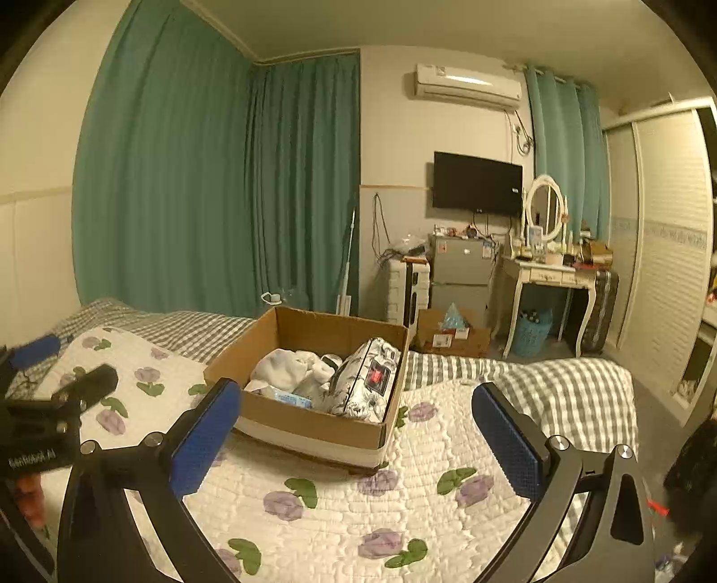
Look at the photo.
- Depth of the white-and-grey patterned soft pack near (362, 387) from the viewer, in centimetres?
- Close to 25.9 centimetres.
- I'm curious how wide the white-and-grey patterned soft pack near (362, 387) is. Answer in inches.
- Around 2.4 inches across.
